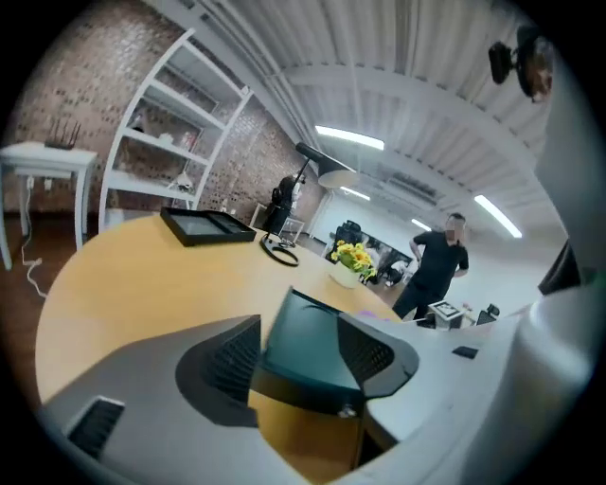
The spot at 413,267 is how far from the spot at 407,175 in metres? Format: JSON -> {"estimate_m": 2.92}
When you look at this photo, can you tell me which of the two, the spot at 267,224 or the spot at 413,267, is positioned farther away from the camera that took it? Format: JSON -> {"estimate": "spot at 413,267"}
how far apart the spot at 267,224 and the spot at 225,199
(in metres) Format: JSON -> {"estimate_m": 0.91}
I need to know: is the spot at 269,181 nearer the camera than the spot at 319,176 is? Format: JSON -> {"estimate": false}
